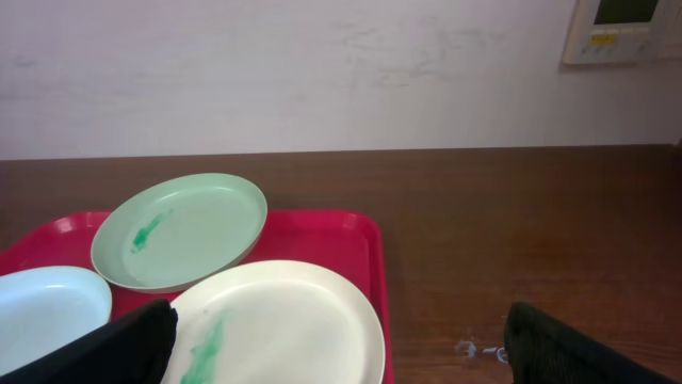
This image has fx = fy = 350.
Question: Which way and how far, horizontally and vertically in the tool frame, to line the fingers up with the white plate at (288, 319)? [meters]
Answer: Move 0.043 meters to the left and 0.150 meters down.

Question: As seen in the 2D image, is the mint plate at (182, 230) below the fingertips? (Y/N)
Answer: N.

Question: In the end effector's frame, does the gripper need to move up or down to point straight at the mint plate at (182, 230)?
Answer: In the gripper frame, pointing straight at the mint plate at (182, 230) requires the gripper to move down.

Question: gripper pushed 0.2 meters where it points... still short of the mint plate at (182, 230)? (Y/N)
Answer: Y

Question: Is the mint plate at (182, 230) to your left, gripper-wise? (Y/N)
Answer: Y

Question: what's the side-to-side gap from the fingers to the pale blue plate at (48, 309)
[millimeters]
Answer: It comes to 269 millimeters to the left.

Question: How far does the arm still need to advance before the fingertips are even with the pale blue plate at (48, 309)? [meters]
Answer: Looks like 0.169 meters.

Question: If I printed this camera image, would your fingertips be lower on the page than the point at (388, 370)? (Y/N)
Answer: N.

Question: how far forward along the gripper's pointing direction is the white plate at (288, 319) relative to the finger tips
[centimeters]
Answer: 15.0 centimeters ahead.

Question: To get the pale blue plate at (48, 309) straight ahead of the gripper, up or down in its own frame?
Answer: It's down.

